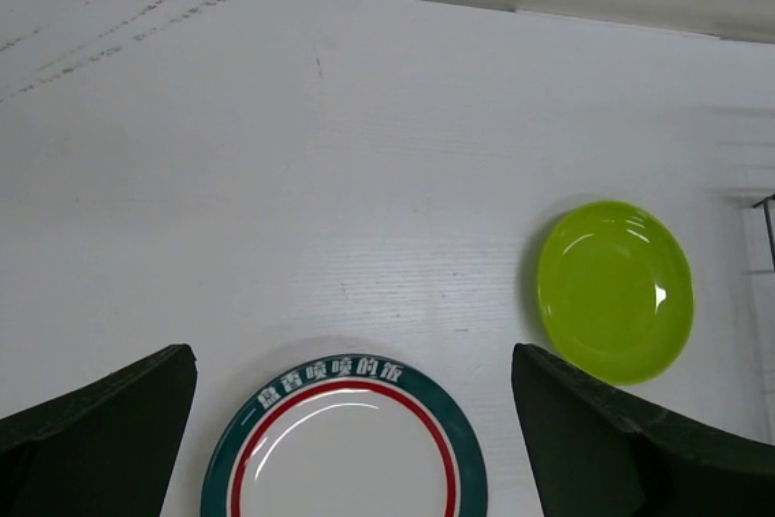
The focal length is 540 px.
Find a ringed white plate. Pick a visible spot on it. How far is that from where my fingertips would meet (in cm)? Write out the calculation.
Where the fingertips would meet: pixel (349, 356), depth ≈ 14.9 cm
Ringed white plate: pixel (343, 488), depth ≈ 37.0 cm
Forward = object depth - fingertip depth = 37.0 - 14.9 = 22.1 cm
Right of the fingertips ≈ -1.3 cm
Down from the fingertips ≈ 11.6 cm
Total distance = √(forward² + right² + down²) = √(22.1² + (-1.3)² + 11.6²) = 25.0 cm
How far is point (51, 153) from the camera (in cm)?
35.4
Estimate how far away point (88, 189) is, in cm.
35.6
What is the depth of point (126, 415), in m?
0.110
